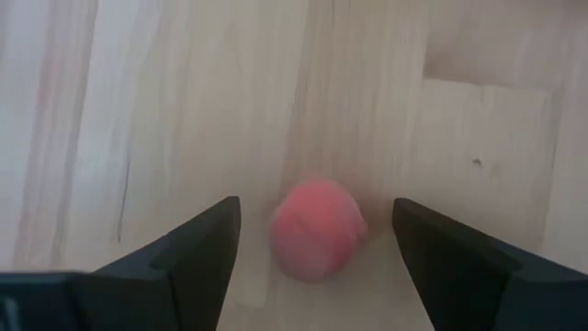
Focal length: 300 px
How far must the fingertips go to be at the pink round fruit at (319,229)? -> 0.020 metres
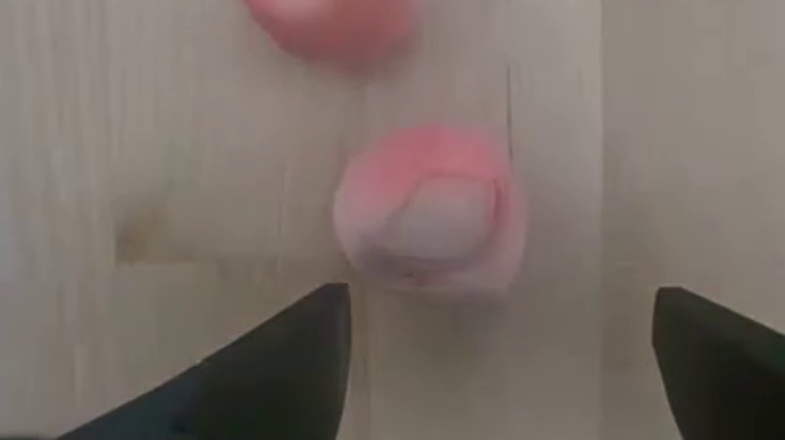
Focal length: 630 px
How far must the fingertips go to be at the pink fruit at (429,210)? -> 0.029 metres
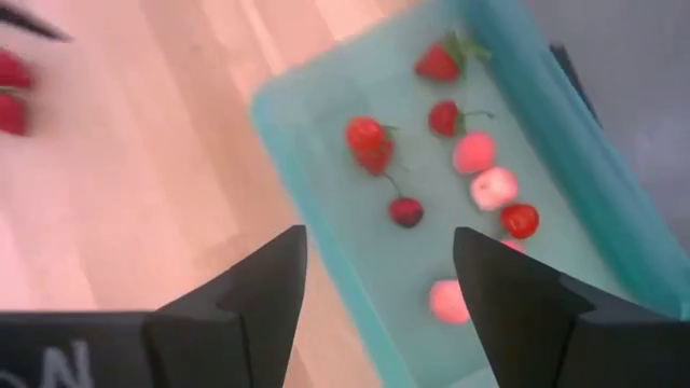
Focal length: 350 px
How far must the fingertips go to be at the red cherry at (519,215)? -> 0.179 metres
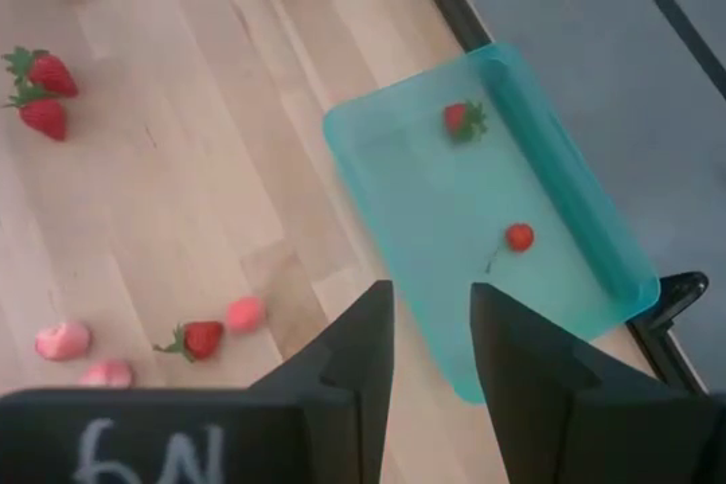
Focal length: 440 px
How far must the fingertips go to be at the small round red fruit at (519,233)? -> 0.306 metres
